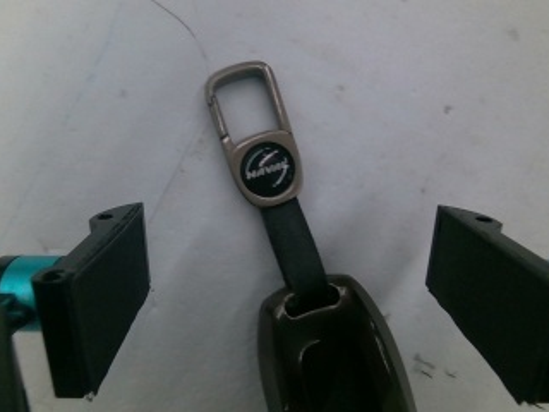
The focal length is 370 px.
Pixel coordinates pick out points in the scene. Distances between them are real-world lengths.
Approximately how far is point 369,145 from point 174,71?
0.211 feet

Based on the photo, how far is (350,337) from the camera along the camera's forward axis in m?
0.102

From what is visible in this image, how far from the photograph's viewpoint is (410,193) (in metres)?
0.120

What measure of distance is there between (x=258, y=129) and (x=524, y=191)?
3.48 inches

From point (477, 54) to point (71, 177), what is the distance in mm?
132

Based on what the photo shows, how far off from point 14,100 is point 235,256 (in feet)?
0.266

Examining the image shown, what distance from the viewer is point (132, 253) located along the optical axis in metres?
0.083

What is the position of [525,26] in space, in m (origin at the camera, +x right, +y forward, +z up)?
(0.080, 0.122, 0.057)

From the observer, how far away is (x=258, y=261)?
11.6cm

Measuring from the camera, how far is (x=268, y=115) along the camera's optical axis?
0.375ft

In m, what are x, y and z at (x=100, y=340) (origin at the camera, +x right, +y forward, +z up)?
(-0.032, 0.067, -0.025)

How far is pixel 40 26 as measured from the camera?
10.6 centimetres

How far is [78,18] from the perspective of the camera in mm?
107

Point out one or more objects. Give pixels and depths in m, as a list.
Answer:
- round black badge (268,170): 0.106 m
- dark olive-grey car key case (335,352): 0.102 m
- short black strap (297,246): 0.106 m

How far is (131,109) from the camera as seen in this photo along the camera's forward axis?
110 mm
